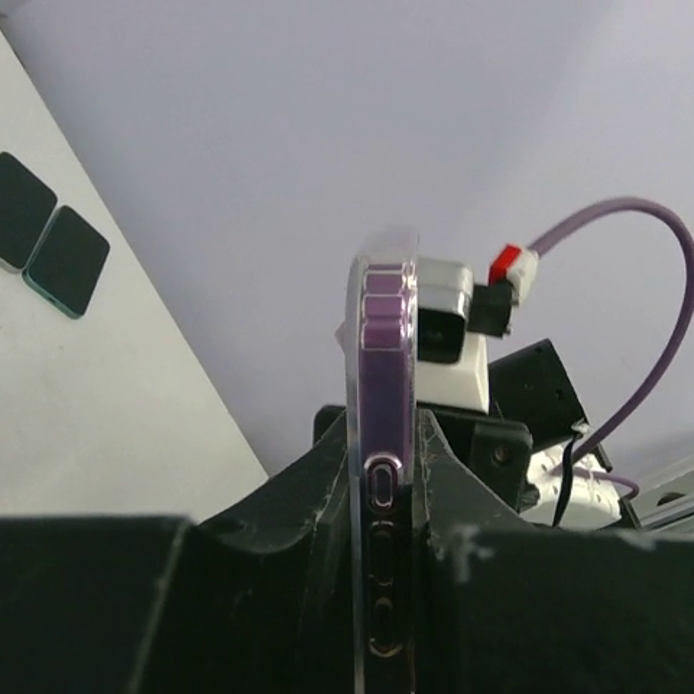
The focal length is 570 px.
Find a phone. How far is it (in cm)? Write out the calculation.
Position in the image: (68, 260)
Opposite edges: (39, 245), (99, 277)
Span in the image = sqrt((99 - 39)**2 + (277 - 245)**2) = 68 px
Physical span ~ 7.2 cm
Distance = focal length * physical span / span in the image = 570 * 7.2 / 68 = 60.4 cm
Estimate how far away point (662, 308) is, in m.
0.842
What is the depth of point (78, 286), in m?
0.621
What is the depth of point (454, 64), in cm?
75.1
